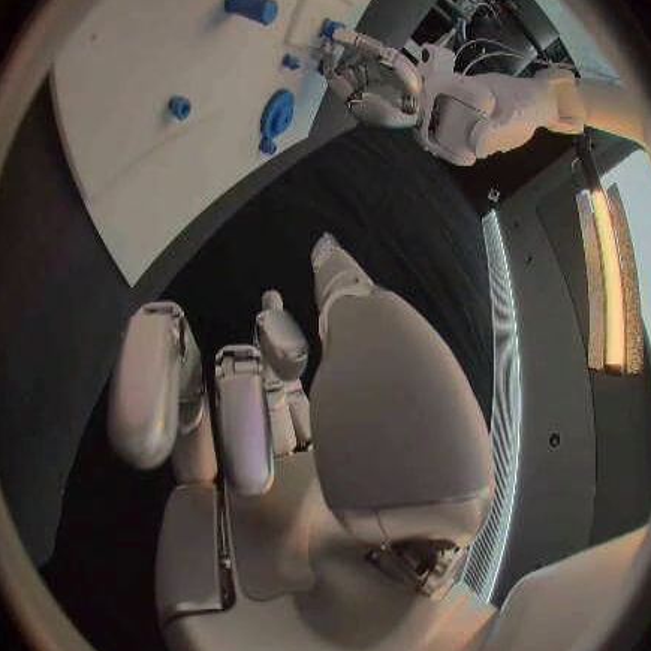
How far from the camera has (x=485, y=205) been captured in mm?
2036

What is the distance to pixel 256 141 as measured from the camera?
22.5 centimetres

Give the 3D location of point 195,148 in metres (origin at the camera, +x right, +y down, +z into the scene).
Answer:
(-0.126, -0.138, 0.143)

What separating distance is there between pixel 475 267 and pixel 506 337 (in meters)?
0.551

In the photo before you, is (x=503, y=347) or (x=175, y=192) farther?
(x=503, y=347)

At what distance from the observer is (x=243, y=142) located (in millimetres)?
204

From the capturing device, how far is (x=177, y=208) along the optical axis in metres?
0.171

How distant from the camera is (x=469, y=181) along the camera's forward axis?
6.567 feet

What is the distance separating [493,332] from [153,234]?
193.3 cm

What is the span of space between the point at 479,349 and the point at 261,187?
1.432 metres

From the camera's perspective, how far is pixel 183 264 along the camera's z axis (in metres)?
0.250

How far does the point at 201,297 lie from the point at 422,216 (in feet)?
4.344

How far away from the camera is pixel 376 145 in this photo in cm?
115.5

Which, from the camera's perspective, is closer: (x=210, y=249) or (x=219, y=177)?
(x=219, y=177)

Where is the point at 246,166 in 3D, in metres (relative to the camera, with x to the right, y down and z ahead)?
(-0.114, -0.185, 0.245)

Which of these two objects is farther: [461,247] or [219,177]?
[461,247]

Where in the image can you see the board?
(121, 78)

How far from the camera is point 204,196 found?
0.670ft
